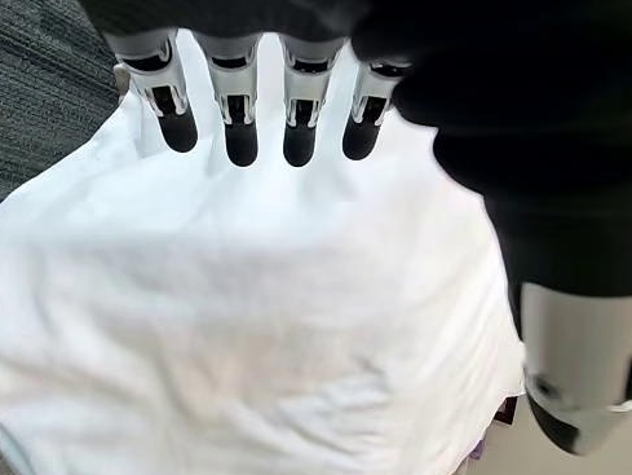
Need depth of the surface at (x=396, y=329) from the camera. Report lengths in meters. 0.268m
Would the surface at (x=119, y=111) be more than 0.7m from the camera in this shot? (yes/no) no
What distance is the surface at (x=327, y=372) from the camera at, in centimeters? 26.8cm
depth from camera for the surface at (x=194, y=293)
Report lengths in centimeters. 25.4cm
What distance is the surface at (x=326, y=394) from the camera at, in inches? 10.7in
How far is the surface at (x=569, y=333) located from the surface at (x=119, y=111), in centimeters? 35.4cm
